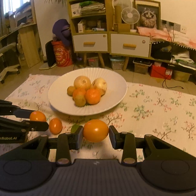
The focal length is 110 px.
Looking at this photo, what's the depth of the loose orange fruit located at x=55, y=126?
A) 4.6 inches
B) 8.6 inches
B) 8.6 inches
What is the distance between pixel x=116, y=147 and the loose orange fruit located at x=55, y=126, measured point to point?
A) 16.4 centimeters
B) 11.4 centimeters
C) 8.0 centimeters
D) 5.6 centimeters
A) 16.4 centimeters
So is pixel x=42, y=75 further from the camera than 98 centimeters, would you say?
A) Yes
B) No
B) No
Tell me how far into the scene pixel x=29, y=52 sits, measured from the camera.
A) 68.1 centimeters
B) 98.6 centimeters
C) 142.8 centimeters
C) 142.8 centimeters
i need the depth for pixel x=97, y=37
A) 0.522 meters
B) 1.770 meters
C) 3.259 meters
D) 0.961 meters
D) 0.961 meters
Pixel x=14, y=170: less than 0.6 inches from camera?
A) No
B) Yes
A) No
